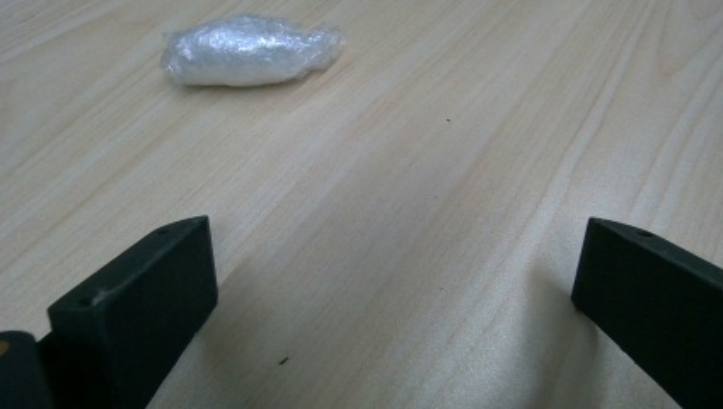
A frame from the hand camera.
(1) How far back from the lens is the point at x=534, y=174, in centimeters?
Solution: 11.5
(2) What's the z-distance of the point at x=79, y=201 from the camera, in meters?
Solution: 0.110
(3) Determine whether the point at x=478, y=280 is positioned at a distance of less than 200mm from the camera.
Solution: Yes.
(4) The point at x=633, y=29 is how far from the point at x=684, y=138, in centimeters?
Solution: 5.3
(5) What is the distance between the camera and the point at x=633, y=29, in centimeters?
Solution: 14.5
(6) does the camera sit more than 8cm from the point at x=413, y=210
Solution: Yes.
